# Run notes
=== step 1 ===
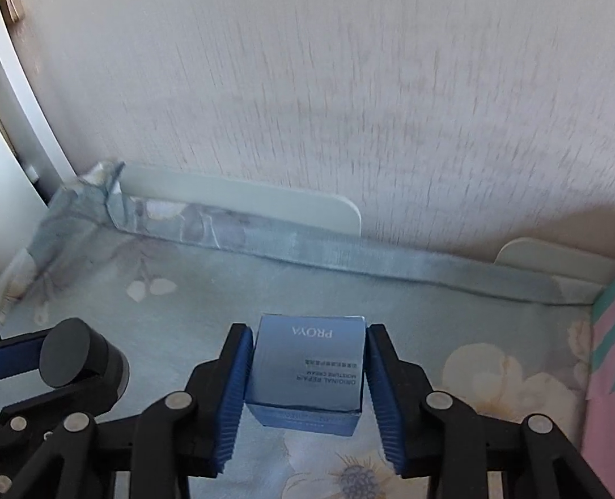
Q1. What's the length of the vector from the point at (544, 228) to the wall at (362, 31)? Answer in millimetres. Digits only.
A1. 165

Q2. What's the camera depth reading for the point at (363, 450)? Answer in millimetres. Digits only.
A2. 169

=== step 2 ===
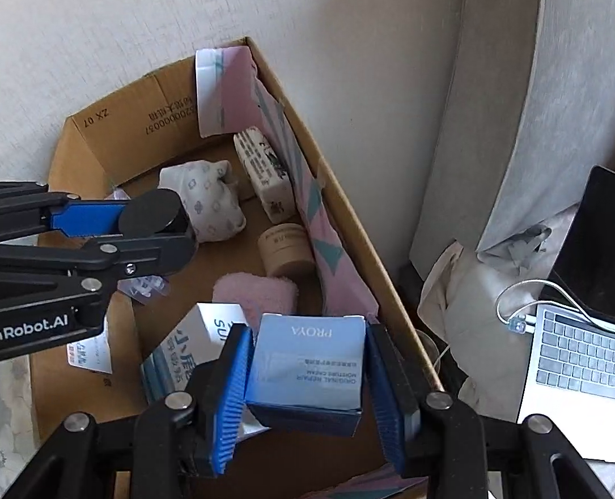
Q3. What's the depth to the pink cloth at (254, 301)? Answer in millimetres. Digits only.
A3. 203

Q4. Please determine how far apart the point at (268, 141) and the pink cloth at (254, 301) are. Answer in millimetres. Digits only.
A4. 128

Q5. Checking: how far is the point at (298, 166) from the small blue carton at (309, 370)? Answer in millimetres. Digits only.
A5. 123

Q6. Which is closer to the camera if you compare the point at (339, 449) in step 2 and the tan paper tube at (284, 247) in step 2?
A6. point at (339, 449) in step 2

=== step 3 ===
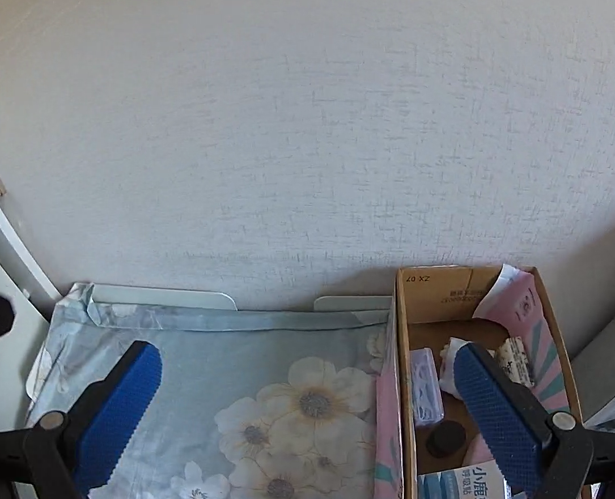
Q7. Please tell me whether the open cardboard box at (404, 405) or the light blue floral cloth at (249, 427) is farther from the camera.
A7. light blue floral cloth

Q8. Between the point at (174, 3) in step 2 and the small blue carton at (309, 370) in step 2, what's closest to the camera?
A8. small blue carton at (309, 370) in step 2

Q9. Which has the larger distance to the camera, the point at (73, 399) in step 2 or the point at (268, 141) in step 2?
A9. point at (268, 141) in step 2

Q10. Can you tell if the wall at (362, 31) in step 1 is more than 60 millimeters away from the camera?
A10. yes

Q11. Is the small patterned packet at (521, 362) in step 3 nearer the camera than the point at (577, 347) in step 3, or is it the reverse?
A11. small patterned packet at (521, 362) in step 3

